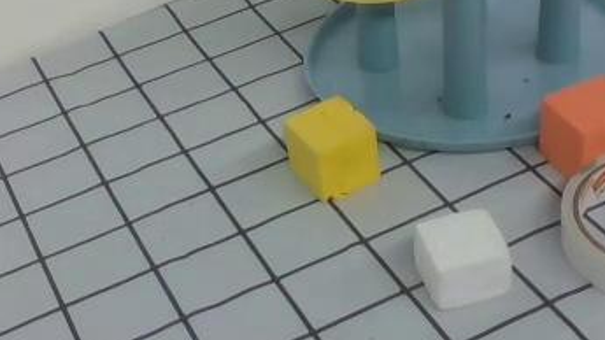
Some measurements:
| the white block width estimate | 4.1 centimetres. |
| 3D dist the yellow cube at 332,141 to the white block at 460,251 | 9.6 centimetres. |
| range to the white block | 46.6 centimetres. |
